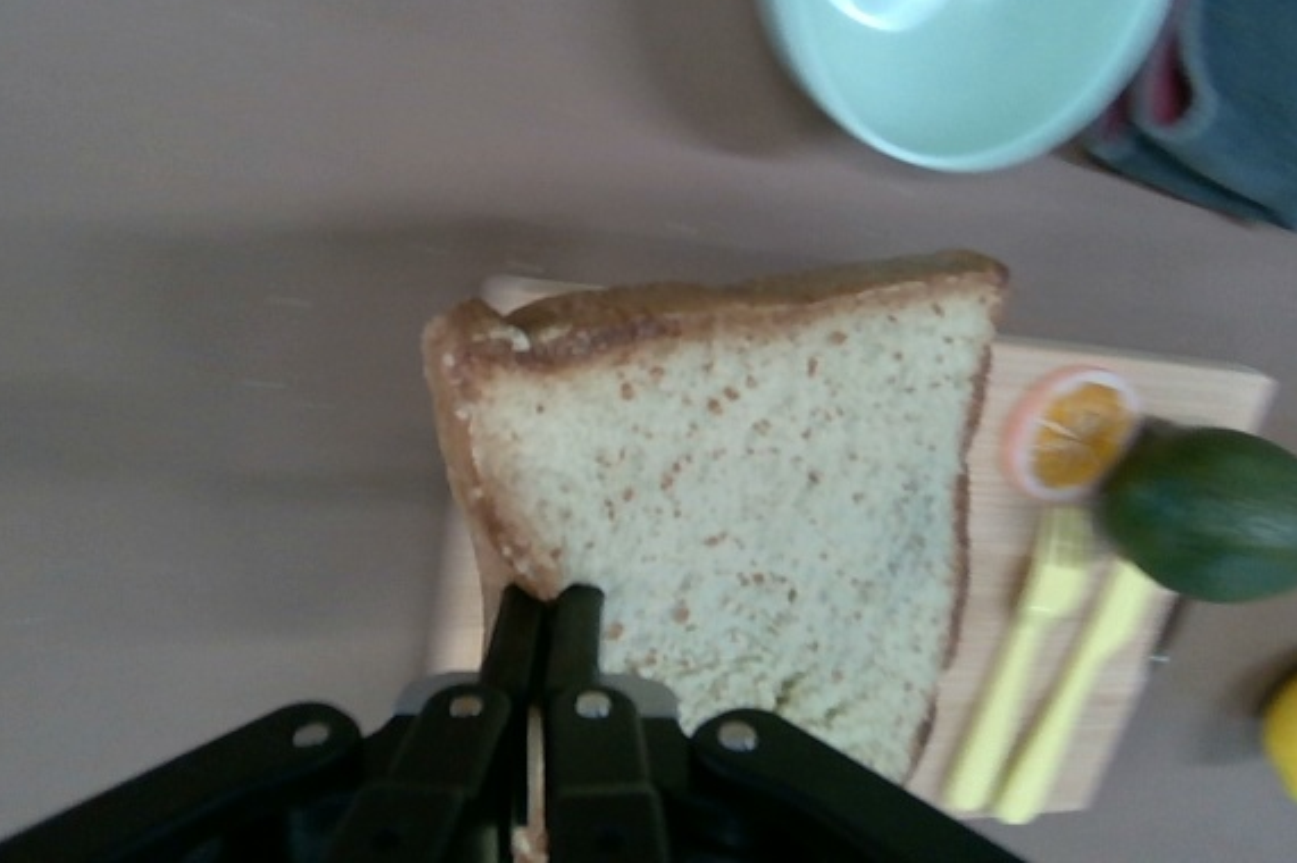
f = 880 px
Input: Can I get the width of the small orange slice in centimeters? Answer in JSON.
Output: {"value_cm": 6}
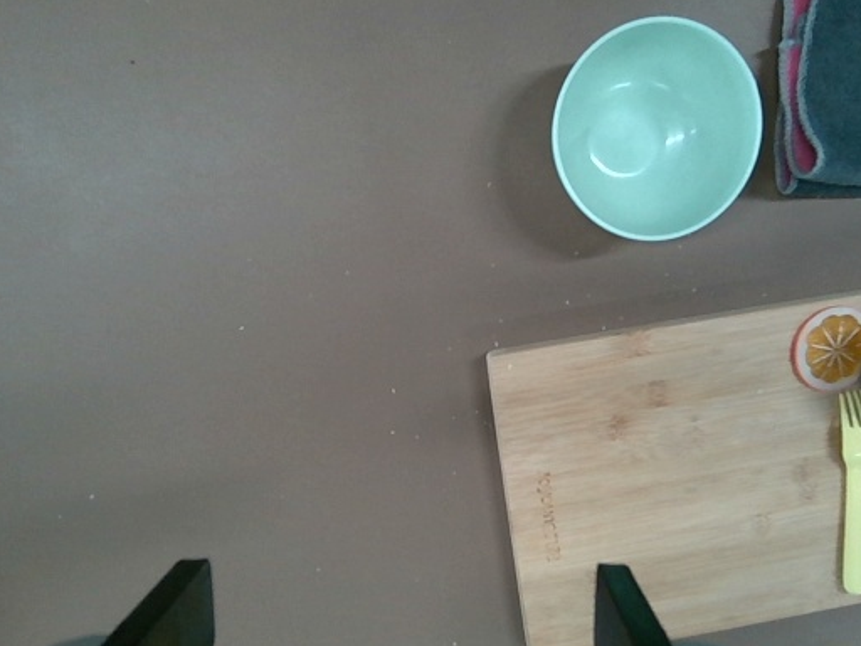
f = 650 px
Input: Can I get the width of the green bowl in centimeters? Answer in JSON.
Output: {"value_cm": 12}
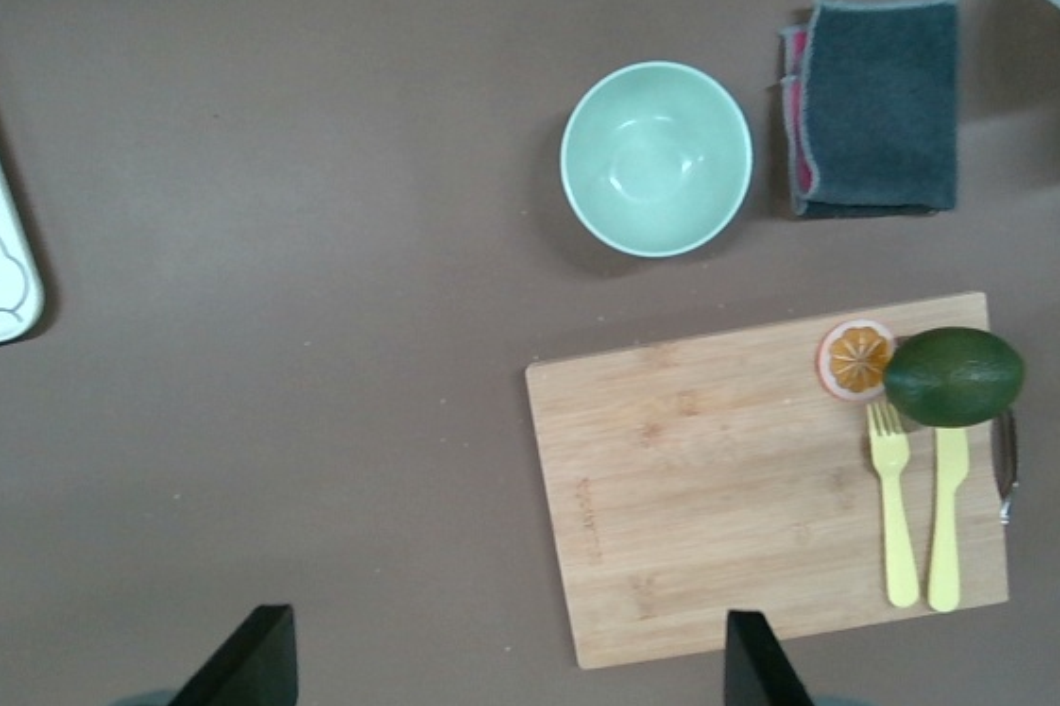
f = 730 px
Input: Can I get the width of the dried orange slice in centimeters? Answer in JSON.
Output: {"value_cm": 5}
